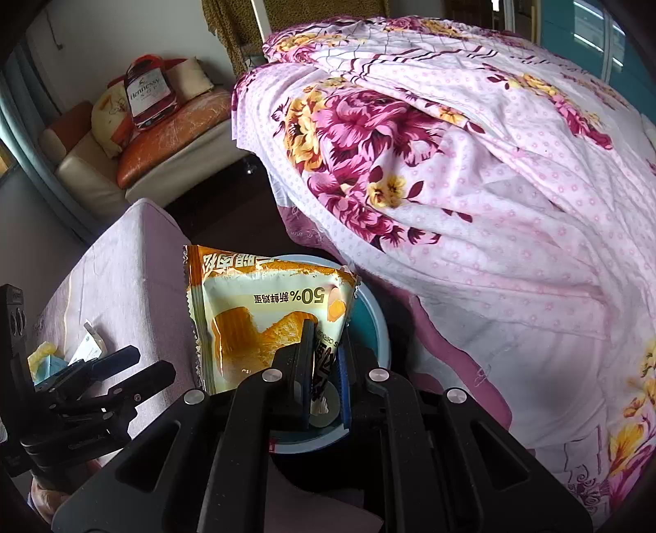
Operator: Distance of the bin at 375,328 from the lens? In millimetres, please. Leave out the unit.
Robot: 252
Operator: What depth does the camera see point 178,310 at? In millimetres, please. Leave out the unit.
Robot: 318
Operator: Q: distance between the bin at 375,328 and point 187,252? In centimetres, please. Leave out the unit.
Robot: 19.4
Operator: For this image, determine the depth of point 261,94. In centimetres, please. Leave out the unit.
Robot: 39.6
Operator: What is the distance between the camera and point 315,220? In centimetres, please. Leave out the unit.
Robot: 35.1
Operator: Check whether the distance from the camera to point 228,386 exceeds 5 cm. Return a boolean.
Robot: True
